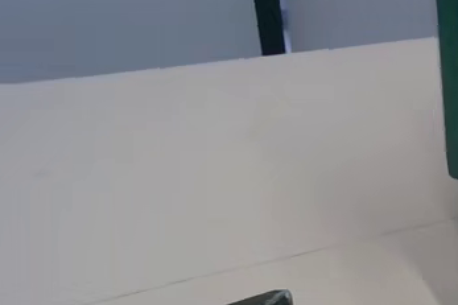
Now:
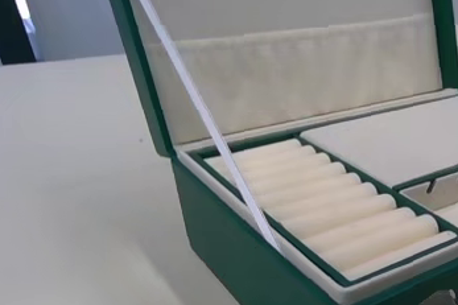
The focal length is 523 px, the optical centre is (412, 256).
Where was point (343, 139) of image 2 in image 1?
out of view
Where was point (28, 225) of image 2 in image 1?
[304, 219]
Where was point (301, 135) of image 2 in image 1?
out of view
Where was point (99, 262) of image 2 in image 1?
[374, 274]
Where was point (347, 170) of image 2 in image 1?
out of view
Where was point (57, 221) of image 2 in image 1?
[328, 218]
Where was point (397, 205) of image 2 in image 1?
out of view
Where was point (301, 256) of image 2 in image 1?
out of view
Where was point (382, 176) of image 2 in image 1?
out of view
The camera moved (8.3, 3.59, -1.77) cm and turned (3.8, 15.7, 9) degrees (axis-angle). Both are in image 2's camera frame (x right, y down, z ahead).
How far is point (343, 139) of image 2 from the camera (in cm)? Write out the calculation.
In image 1: out of view, so can't triangulate
Depth by eye ≈ 30.9 cm
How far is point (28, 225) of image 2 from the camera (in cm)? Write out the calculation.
In image 1: (304, 219)
Lens distortion: too large to triangulate
Depth by eye ≈ 33.1 cm
